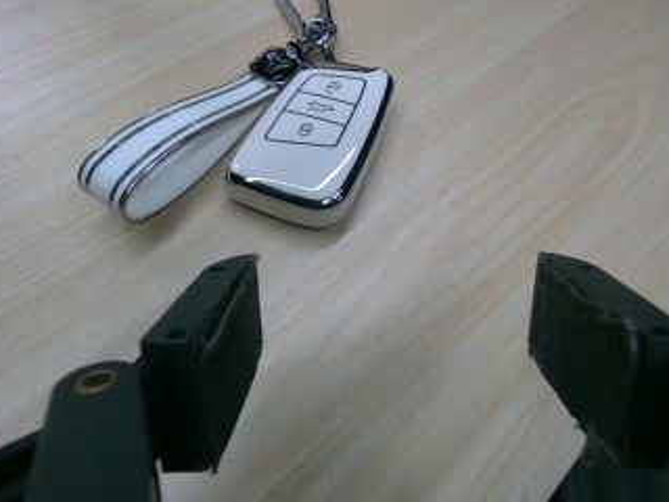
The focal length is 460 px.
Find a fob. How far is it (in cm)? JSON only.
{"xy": [302, 160], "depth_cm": 13.9}
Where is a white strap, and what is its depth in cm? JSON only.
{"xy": [159, 153], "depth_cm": 13.1}
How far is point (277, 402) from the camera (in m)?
0.12
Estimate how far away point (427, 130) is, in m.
0.17
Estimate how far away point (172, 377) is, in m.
0.06
